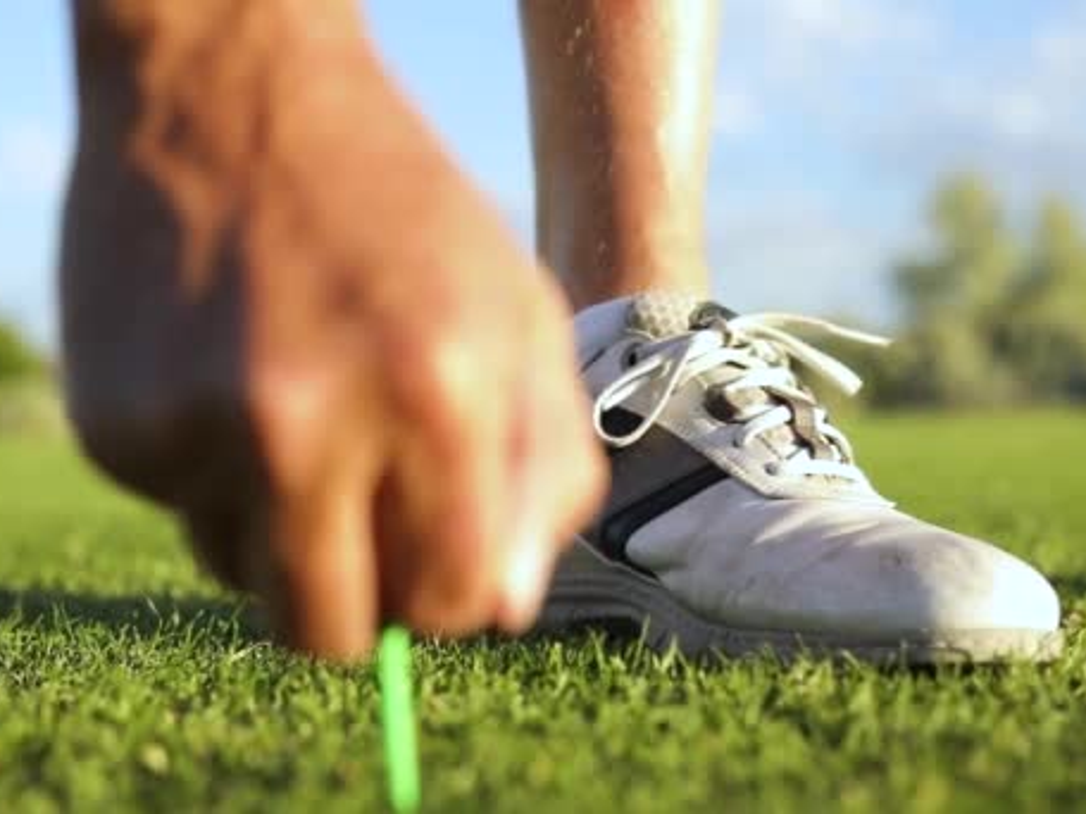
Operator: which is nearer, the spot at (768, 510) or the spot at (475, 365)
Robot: the spot at (475, 365)
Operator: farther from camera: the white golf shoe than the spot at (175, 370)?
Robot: yes
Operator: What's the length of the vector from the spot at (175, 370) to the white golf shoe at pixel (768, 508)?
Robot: 0.488 m
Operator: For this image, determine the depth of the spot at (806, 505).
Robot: 1.119 m
